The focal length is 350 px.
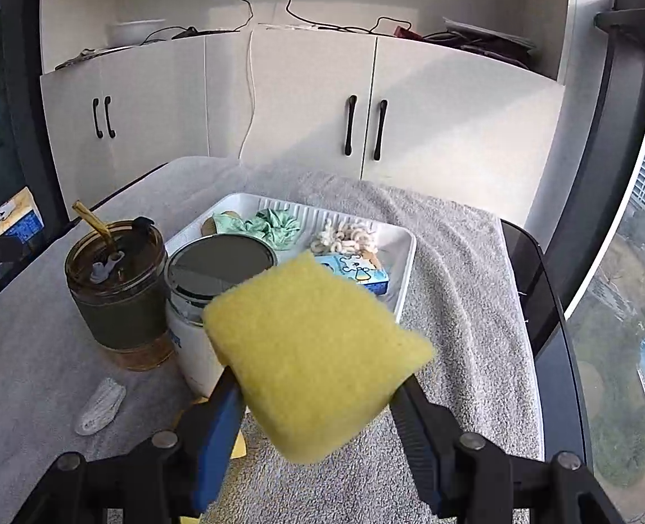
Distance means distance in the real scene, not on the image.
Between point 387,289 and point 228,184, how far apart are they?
37.4 centimetres

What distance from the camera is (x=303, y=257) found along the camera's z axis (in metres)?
0.14

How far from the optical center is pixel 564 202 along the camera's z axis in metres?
0.58

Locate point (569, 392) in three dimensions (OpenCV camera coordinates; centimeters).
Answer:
(26.8, 13.4, 28.0)

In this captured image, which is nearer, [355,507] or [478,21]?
[355,507]

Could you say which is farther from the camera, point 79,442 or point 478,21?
point 478,21

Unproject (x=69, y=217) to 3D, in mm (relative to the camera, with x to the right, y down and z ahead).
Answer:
(-1031, -202, 1127)

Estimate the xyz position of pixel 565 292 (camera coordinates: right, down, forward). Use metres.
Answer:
(0.550, 0.057, 0.637)

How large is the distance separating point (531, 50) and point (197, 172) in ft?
2.72

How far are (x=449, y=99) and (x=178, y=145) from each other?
0.66 metres

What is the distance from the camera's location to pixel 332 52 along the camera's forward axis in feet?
1.95

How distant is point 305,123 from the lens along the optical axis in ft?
2.29

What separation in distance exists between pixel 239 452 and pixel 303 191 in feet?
1.49

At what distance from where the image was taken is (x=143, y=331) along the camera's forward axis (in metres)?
0.24

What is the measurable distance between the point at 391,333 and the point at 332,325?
0.76 inches

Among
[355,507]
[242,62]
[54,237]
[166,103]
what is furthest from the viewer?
[166,103]

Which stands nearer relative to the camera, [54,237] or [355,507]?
[355,507]

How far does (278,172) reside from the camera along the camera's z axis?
0.65 m

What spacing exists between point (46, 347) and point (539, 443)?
19.58 inches

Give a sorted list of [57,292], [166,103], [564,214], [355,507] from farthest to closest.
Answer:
1. [166,103]
2. [564,214]
3. [57,292]
4. [355,507]

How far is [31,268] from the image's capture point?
37.4 centimetres

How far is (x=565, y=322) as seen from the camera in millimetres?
369

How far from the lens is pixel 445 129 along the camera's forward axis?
618 mm
